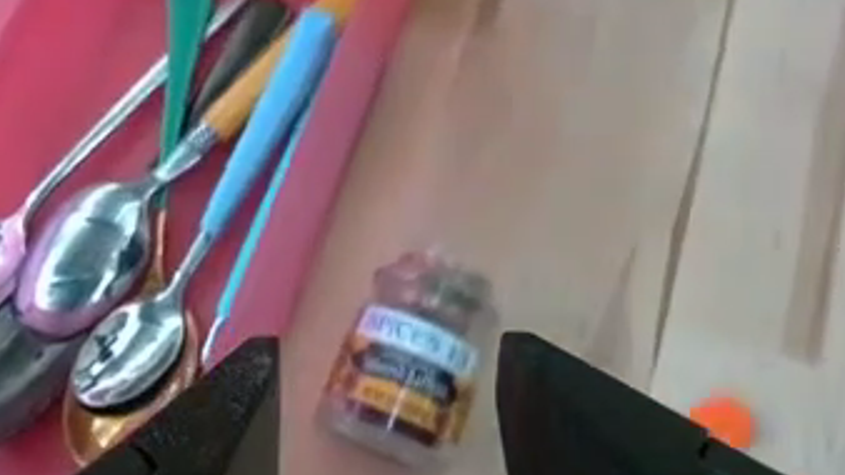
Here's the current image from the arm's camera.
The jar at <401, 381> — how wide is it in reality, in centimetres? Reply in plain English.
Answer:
Looks like 3.7 centimeters.
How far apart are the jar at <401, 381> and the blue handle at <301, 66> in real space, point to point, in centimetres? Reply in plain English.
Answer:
Roughly 12.3 centimeters in a straight line.
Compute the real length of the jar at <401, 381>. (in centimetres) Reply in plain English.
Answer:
Roughly 5.6 centimeters at its longest.
